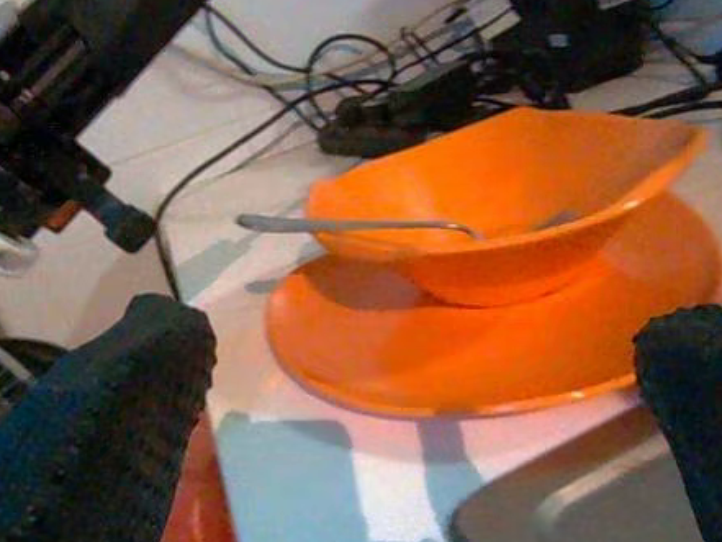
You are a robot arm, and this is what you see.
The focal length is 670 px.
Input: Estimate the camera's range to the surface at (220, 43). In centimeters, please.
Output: 73.1 centimeters
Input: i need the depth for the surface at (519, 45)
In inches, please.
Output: 26.1 inches
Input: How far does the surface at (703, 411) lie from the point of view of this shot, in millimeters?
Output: 83 millimeters
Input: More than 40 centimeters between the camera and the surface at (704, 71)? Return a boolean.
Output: true
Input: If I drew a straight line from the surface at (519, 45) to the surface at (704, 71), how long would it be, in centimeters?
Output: 18.2 centimeters
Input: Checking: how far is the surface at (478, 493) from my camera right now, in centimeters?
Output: 21.5 centimeters
